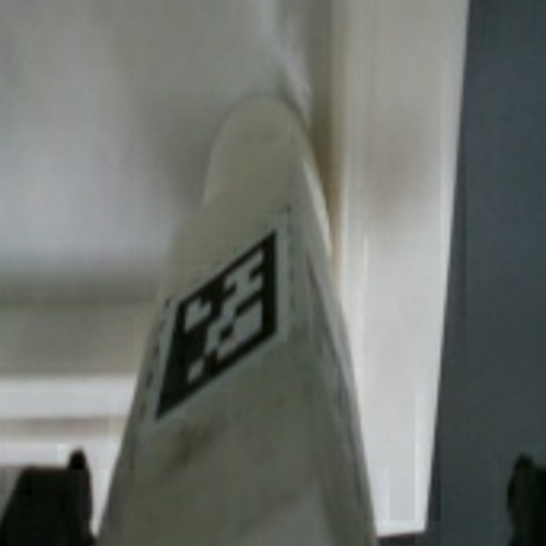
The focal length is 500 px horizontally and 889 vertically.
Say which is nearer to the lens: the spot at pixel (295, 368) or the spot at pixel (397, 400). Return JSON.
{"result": "spot at pixel (295, 368)"}

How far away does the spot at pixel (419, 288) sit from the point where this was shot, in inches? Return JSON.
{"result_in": 4.9}

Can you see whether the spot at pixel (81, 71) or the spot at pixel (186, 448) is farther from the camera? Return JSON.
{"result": "spot at pixel (81, 71)"}

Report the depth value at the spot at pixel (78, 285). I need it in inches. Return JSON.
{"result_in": 6.0}

